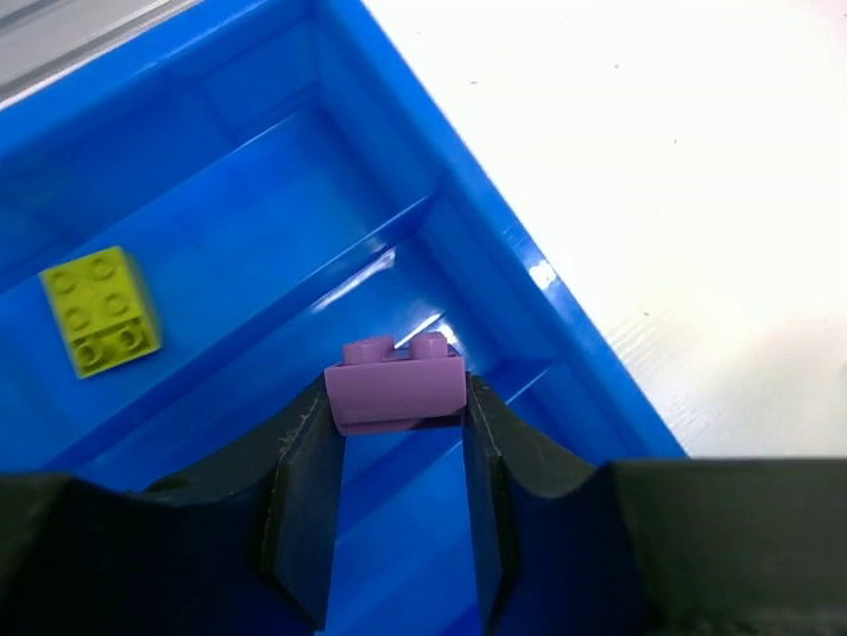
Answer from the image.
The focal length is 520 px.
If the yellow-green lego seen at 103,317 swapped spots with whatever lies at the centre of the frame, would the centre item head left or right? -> left
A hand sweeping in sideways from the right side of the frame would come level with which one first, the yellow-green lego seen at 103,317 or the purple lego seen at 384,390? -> the purple lego
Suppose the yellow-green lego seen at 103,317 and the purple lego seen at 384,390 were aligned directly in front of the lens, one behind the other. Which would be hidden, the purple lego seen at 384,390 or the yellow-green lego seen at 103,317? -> the yellow-green lego
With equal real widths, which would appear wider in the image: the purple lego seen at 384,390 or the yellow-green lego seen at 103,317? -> the purple lego
